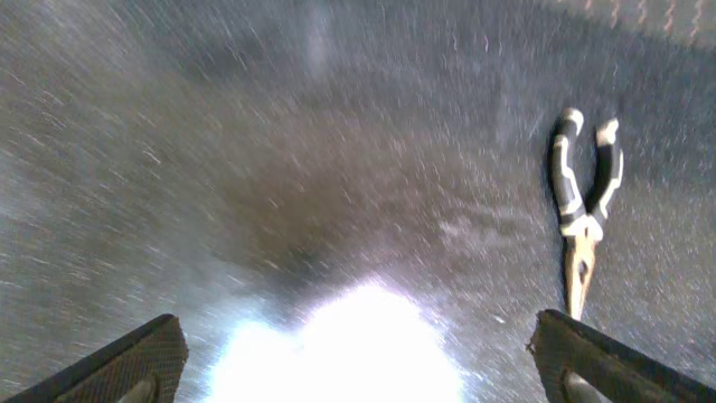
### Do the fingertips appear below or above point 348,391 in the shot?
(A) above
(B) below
(A) above

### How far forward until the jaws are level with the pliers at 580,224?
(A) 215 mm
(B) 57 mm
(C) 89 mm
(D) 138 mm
(A) 215 mm

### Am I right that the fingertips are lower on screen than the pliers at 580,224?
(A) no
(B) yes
(B) yes

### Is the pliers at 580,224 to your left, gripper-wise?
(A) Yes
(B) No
(B) No

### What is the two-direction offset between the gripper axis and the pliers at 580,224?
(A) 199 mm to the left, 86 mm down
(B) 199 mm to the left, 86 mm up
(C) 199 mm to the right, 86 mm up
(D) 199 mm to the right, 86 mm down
(D) 199 mm to the right, 86 mm down

